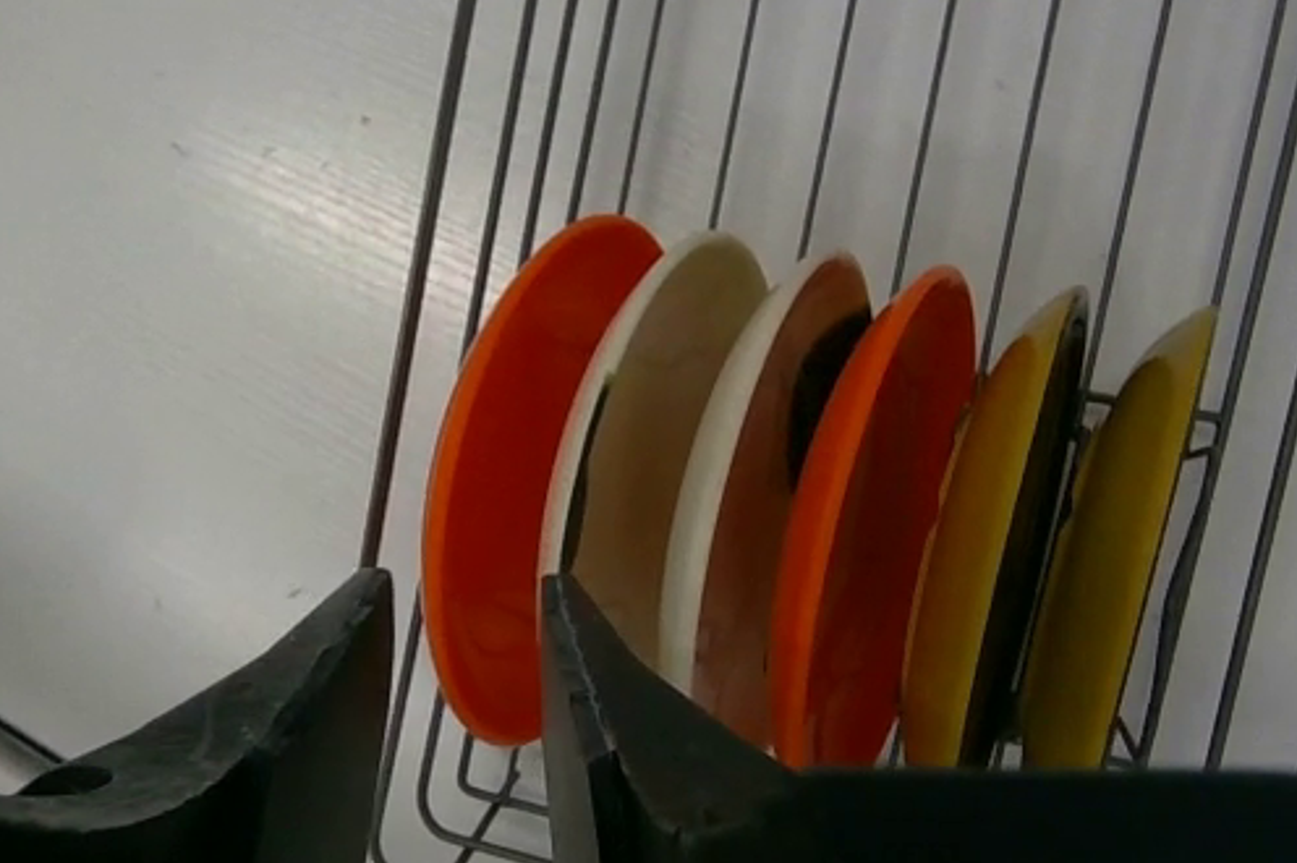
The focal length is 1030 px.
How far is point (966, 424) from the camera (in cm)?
24.3
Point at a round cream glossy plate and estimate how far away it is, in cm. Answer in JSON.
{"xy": [783, 367], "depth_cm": 23.1}
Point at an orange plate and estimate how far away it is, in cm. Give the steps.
Location: (521, 370)
Endpoints: (457, 712), (581, 220)
Size in pixels = sqrt((581 - 457)**2 + (712 - 220)**2) = 507 px
Actual size ~ 12.6 cm
Depth = focal length * actual size / size in pixels = 1030 * 12.6 / 507 = 25.6 cm
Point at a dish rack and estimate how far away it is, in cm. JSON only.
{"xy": [1086, 43], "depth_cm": 32.9}
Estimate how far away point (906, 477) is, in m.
0.24
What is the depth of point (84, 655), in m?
0.41
